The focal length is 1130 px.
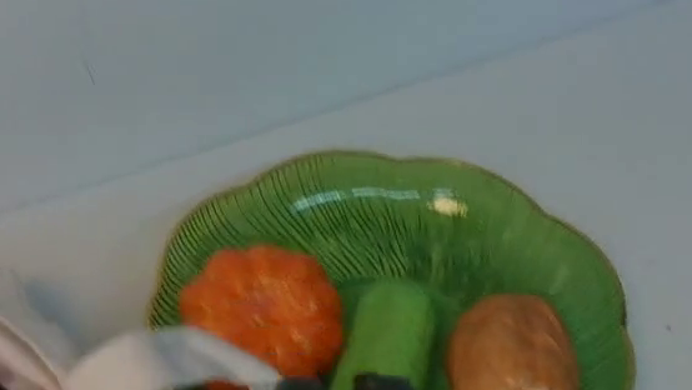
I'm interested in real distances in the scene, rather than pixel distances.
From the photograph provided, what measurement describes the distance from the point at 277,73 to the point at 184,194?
0.317ft

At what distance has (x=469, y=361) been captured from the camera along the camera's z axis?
1.780 feet

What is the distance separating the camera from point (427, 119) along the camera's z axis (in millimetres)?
773

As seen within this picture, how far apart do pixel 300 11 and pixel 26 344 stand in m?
0.358

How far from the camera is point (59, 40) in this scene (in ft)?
1.963

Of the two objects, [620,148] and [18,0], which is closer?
[18,0]

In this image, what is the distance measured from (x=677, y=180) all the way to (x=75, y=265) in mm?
390

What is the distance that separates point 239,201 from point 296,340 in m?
0.140

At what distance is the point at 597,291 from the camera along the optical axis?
624 millimetres

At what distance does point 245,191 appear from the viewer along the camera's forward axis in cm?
65.3

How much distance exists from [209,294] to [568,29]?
432 mm

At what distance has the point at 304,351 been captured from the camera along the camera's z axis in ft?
1.753

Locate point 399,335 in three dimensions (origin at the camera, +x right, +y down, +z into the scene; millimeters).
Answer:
(26, 68, 548)

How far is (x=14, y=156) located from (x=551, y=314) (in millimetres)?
309

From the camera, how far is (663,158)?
2.504ft

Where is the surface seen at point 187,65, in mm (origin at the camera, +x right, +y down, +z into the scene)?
(-93, -76, 663)

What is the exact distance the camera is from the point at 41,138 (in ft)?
2.087

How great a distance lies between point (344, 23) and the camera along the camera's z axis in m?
0.714

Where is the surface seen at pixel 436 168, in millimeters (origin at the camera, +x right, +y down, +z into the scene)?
(55, -16, 686)
